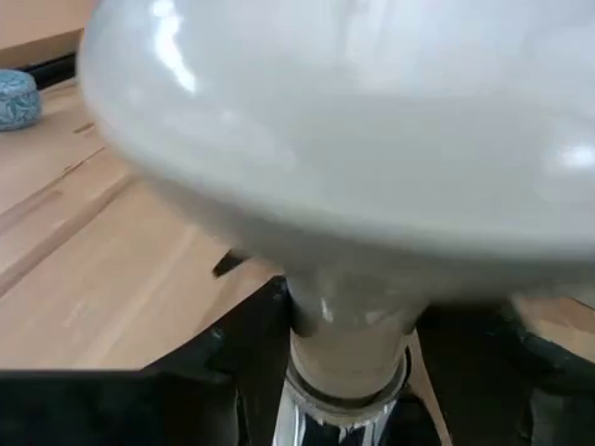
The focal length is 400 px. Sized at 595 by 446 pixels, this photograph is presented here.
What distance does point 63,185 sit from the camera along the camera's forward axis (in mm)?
298

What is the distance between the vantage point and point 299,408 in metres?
0.114

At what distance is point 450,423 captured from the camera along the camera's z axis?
81 mm

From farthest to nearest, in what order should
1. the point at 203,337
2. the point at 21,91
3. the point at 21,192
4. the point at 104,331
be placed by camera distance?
the point at 21,91 → the point at 21,192 → the point at 104,331 → the point at 203,337

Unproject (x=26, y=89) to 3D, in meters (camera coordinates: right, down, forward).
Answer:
(-0.235, -0.116, 0.352)

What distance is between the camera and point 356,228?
0.049m

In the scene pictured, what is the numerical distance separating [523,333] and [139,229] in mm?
244

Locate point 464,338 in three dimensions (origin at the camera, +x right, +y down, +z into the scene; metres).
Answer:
(0.031, 0.022, 0.074)

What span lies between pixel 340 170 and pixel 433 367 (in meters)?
0.061

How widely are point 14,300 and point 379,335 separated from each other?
209 mm

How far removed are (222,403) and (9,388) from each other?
26mm

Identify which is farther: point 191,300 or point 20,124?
point 20,124

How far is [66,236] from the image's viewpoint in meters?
0.254

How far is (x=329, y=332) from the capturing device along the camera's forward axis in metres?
0.084

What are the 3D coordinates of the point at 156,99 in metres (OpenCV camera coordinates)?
(-0.020, -0.018, 0.059)

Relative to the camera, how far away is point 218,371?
60 mm

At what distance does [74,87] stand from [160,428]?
19.91 inches

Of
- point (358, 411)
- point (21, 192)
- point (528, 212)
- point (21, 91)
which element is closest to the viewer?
point (528, 212)

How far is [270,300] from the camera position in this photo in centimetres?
8.9

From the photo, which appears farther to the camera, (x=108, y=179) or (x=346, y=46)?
(x=108, y=179)

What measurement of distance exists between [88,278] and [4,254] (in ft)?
0.180

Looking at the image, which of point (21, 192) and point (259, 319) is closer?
point (259, 319)

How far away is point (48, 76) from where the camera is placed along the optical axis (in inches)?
18.01
